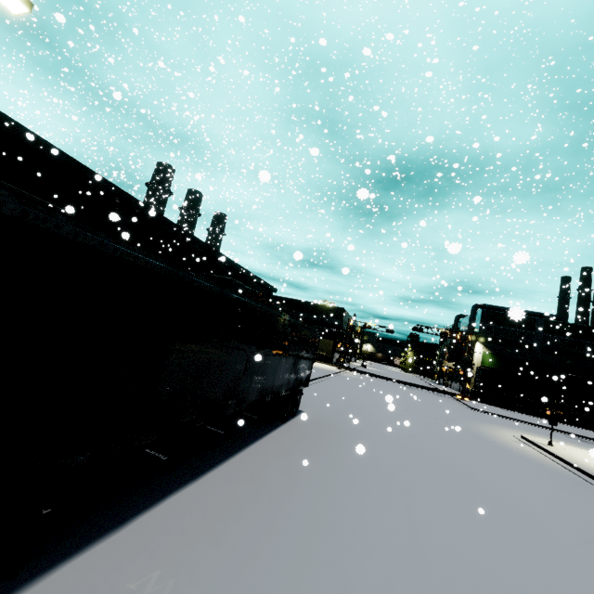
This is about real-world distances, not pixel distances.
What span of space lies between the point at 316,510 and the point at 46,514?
15.1 ft

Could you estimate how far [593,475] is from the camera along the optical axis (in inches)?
529

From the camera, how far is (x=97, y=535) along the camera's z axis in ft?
13.8

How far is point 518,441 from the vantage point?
19484 mm

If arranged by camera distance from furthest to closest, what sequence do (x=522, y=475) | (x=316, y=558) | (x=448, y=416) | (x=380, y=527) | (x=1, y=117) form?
(x=448, y=416) → (x=1, y=117) → (x=522, y=475) → (x=380, y=527) → (x=316, y=558)

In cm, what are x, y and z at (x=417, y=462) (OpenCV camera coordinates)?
(427, 589, 1055)

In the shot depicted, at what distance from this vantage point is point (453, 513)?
731 centimetres

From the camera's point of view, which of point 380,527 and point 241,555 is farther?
point 380,527

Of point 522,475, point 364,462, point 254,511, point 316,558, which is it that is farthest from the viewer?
point 522,475

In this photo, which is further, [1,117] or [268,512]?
[1,117]

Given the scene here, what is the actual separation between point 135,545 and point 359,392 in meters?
23.8

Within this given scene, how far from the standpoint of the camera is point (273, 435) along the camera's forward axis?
9.98 metres

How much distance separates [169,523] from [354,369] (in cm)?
4846

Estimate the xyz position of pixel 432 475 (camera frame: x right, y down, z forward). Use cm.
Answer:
(436, 577, 959)

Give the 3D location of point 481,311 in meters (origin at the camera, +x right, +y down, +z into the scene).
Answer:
(31.67, 2.47, 51.06)

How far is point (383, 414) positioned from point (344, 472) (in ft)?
36.2

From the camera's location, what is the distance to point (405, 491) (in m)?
7.96

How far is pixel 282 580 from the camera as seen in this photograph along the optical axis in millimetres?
4148

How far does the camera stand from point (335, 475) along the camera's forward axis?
7.96 metres

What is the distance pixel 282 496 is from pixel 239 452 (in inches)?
83.1

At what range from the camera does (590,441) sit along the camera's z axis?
28266 mm

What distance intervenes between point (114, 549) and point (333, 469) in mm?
5752

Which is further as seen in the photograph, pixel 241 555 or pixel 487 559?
pixel 487 559
